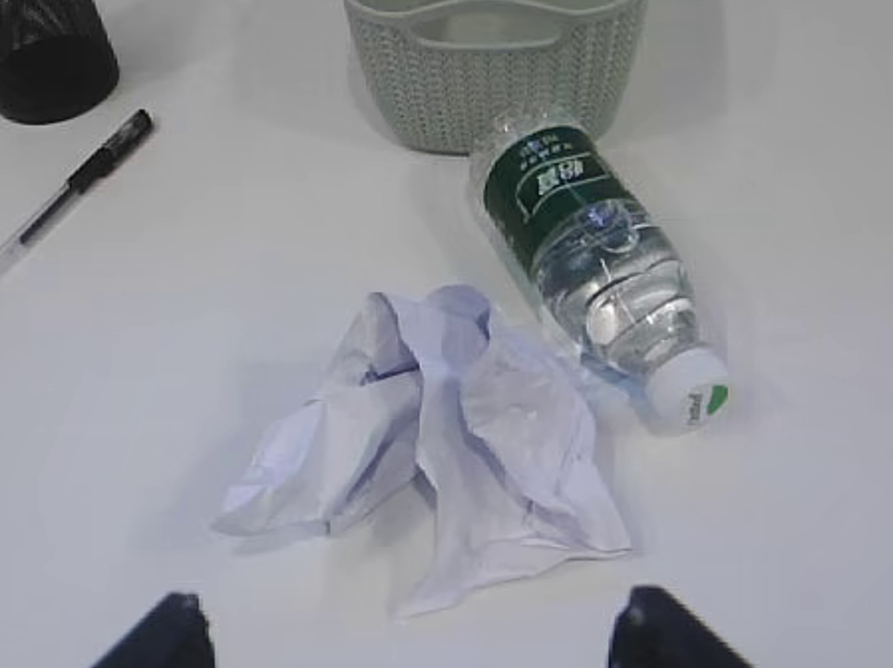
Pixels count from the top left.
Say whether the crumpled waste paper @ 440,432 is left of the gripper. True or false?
false
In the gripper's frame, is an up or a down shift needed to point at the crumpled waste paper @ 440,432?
down
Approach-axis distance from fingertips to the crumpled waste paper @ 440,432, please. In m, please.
approximately 0.230 m
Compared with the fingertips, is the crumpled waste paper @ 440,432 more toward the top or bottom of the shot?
top
